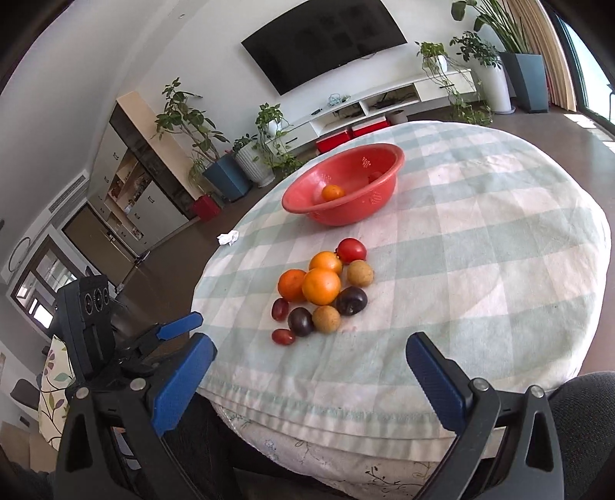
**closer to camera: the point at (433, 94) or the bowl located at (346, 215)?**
The bowl located at (346, 215)

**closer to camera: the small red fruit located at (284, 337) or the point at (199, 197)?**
The small red fruit located at (284, 337)

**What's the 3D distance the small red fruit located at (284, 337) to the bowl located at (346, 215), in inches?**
6.5 in

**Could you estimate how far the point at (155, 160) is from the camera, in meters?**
2.586 m

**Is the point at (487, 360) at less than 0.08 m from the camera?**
Nope

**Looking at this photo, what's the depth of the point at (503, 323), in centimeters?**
13.3 cm

